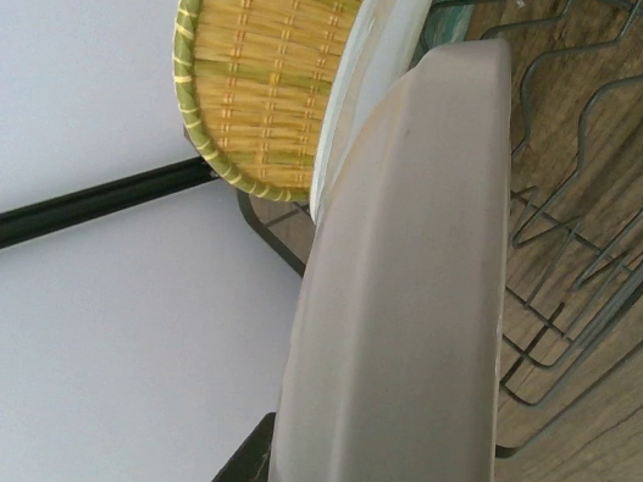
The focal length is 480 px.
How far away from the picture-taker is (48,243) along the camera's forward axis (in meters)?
0.595

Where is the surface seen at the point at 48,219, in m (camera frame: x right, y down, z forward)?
(-0.331, -0.026, 0.596)

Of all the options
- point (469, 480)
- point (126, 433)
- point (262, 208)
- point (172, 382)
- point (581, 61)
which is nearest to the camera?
point (469, 480)

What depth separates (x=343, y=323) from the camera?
0.065 m

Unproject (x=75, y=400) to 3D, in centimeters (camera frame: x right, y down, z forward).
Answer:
(-24.3, 15.8, 47.4)

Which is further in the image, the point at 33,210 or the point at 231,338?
the point at 33,210

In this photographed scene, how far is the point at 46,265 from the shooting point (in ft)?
1.884

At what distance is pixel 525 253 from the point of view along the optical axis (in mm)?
313

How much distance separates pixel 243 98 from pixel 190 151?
482 millimetres

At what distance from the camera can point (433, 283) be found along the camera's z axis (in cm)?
6.3

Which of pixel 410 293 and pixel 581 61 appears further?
pixel 581 61

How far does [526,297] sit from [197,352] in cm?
36.1

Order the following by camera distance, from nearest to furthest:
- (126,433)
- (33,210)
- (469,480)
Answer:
(469,480) → (126,433) → (33,210)

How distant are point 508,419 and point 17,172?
0.579 meters

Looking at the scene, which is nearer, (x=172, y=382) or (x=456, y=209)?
(x=456, y=209)

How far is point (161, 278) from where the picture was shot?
591 mm

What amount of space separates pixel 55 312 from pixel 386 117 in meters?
0.557

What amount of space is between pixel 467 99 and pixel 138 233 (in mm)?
615

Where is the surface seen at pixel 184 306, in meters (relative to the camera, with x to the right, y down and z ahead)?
(-0.161, 0.078, 0.569)

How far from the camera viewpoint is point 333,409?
0.061 meters

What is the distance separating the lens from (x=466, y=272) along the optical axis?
0.063 m

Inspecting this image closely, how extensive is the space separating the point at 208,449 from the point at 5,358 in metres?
0.227

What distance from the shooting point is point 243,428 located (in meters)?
0.484
